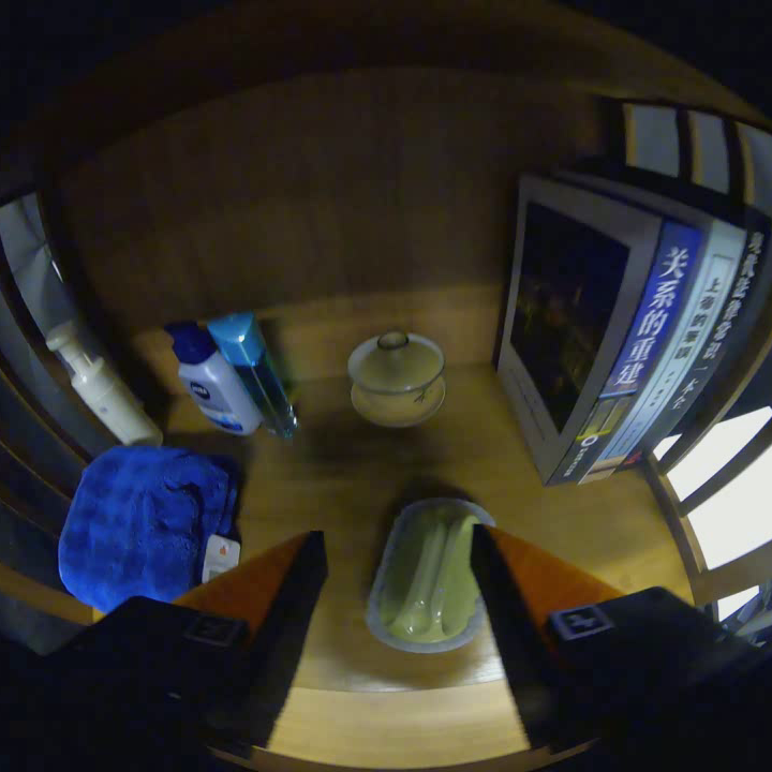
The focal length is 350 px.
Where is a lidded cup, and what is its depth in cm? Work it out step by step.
Position in the image: (395, 375)
Opposite edges: (350, 381), (443, 377)
Size in pixels = sqrt((443 - 350)**2 + (381 - 377)**2) = 93 px
Physical size ~ 8.0 cm
Distance from the camera = focal length * physical size / size in pixels = 350 * 8.0 / 93 = 30.1 cm
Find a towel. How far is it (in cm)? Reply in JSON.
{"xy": [146, 526], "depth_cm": 18.8}
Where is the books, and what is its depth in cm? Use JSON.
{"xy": [633, 342], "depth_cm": 15.0}
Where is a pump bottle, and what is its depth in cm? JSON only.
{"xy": [104, 387], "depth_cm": 25.1}
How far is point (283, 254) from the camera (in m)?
0.276
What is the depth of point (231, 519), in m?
0.244
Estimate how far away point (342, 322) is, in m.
0.341
